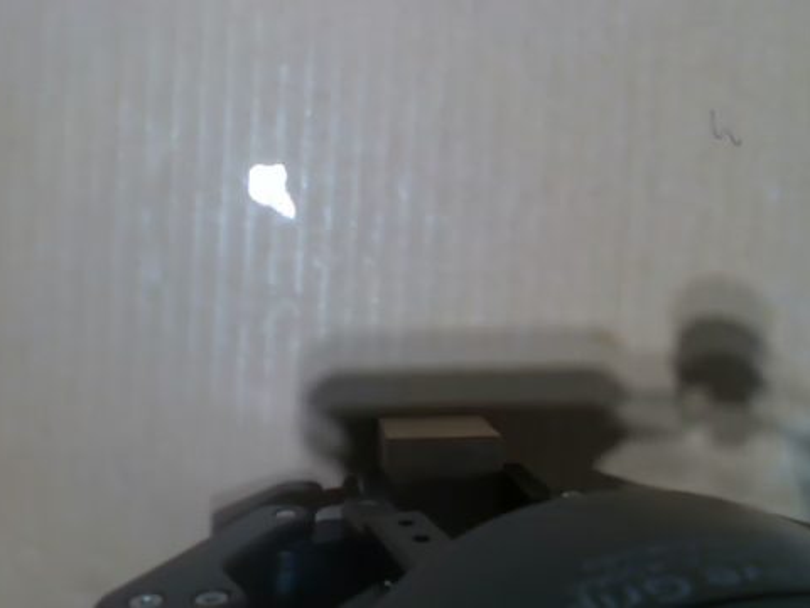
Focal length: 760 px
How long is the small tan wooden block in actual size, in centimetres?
About 3.0 cm.
